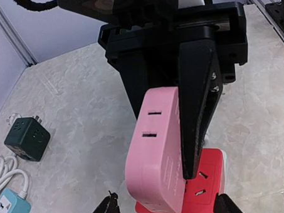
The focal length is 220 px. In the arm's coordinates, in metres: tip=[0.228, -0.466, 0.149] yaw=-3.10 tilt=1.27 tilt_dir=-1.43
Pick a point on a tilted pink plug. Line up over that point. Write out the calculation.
Tilted pink plug: pixel (153, 152)
Going straight down, the gripper lands at: (165, 205)
Offset right in the picture ≈ 0.001 m
Offset up in the picture ≈ 0.017 m
Picture right, in the arm's axes = (cos(yaw), sin(yaw)) = (cos(-3.10), sin(-3.10)) = (-0.999, -0.042)
Picture up, in the arm's axes = (-sin(yaw), cos(yaw)) = (0.042, -0.999)
Move = offset right × picture right + offset up × picture up = 0.001 × (-0.999, -0.042) + 0.017 × (0.042, -0.999) = (0.000, -0.017) m
Goal = tip + move = (0.228, -0.466) + (0.000, -0.017) = (0.228, -0.483) m
Length of the move = √(0.000² + (-0.017)²) = 0.017 m
Lined up already (within 0.02 m)? 0.017 < 0.02, so yes
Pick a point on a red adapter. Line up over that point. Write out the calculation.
Red adapter: pixel (206, 192)
Going straight down, the gripper lands at: (165, 205)
Offset right in the picture ≈ 0.013 m
Offset up in the picture ≈ 0.021 m
Picture right, in the arm's axes = (cos(yaw), sin(yaw)) = (cos(-3.10), sin(-3.10)) = (-0.999, -0.042)
Picture up, in the arm's axes = (-sin(yaw), cos(yaw)) = (0.042, -0.999)
Move = offset right × picture right + offset up × picture up = 0.013 × (-0.999, -0.042) + 0.021 × (0.042, -0.999) = (-0.012, -0.022) m
Goal = tip + move = (0.228, -0.466) + (-0.012, -0.022) = (0.216, -0.488) m
Length of the move = √((-0.012)² + (-0.022)²) = 0.025 m
Lined up already (within 0.02 m)? 0.025 ≥ 0.02, so no
